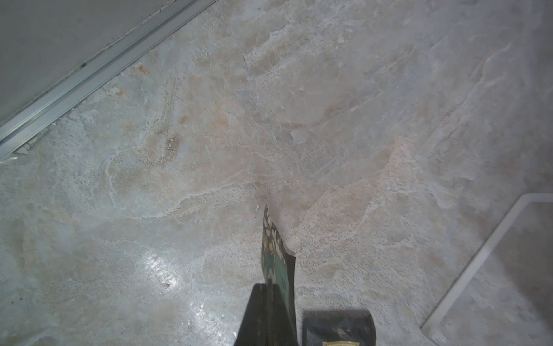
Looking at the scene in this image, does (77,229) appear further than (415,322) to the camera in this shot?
No

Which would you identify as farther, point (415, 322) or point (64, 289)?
point (415, 322)

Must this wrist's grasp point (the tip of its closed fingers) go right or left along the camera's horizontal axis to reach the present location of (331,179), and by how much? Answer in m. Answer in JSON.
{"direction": "right", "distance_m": 0.062}

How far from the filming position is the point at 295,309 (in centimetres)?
18.2

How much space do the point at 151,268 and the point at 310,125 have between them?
0.190m

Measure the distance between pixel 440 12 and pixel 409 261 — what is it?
0.264 metres

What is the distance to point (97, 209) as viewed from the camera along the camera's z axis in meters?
0.162

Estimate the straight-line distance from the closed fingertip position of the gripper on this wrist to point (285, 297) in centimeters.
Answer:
8.9

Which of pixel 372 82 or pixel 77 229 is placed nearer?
pixel 77 229

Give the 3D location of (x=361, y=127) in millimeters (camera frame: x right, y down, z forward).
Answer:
(97, -53, 201)

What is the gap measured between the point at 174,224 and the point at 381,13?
29.4cm

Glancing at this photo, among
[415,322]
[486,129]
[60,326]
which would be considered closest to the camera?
[60,326]

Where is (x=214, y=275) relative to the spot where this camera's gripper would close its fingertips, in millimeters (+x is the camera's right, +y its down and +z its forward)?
(-48, 28, 78)

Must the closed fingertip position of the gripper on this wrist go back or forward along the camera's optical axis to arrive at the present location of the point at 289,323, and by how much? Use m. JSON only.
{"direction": "back", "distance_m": 0.029}

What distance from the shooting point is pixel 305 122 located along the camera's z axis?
0.631ft

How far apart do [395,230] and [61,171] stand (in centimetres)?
31.2

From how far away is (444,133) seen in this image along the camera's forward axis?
0.708 feet

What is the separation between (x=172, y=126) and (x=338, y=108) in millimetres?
162

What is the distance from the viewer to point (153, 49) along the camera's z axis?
0.576 feet

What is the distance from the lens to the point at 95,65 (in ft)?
0.556

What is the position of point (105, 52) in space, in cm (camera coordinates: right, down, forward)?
(-14.5, -10.8, 17.1)

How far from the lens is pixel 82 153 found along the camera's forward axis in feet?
0.533

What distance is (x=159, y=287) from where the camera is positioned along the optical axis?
16.6 cm

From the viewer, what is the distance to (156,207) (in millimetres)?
169

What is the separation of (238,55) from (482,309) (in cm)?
36.2

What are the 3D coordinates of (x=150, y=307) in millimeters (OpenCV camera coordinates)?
(-101, 100, 164)

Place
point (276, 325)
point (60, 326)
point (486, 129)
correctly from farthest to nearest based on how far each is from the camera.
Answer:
point (486, 129)
point (60, 326)
point (276, 325)
